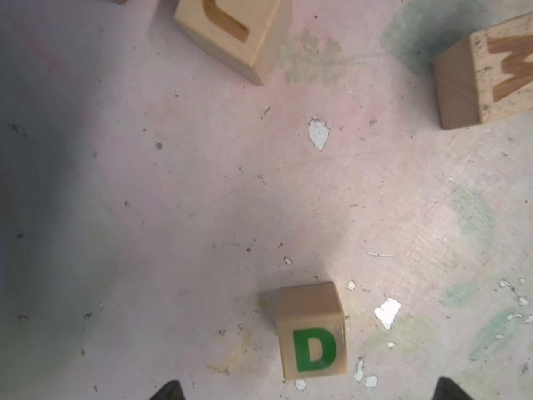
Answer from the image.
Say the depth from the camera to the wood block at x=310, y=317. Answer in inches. It's about 4.7 inches away.
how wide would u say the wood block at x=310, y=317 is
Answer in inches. I'd say 1.1 inches.
